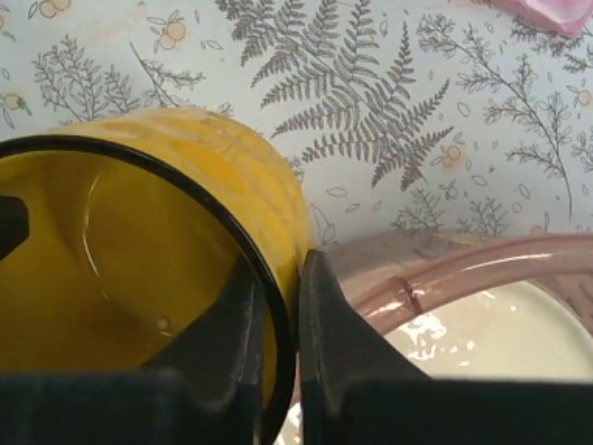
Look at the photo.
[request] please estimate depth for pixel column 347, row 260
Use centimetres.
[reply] ~34.0 cm
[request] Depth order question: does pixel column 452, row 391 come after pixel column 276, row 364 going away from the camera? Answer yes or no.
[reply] No
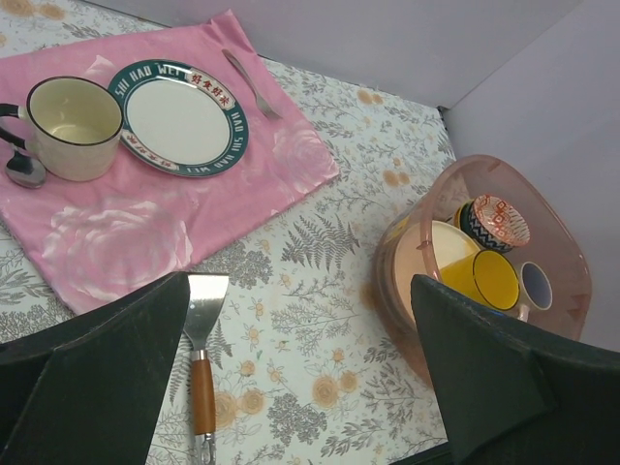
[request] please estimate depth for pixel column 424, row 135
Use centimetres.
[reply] ~88.7 cm
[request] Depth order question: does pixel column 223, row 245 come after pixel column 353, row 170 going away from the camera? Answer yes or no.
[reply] No
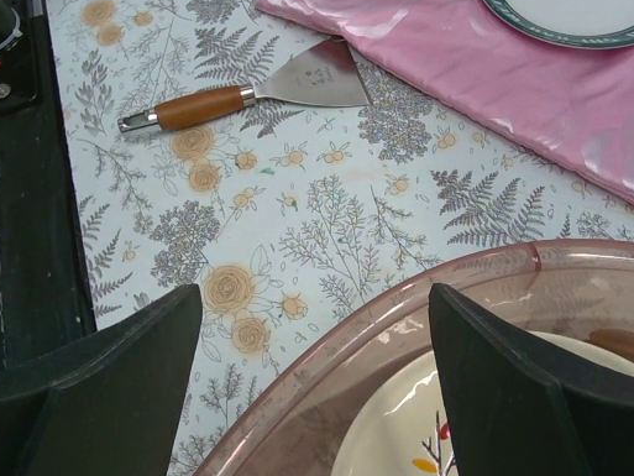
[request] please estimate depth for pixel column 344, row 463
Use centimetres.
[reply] ~25.7 cm
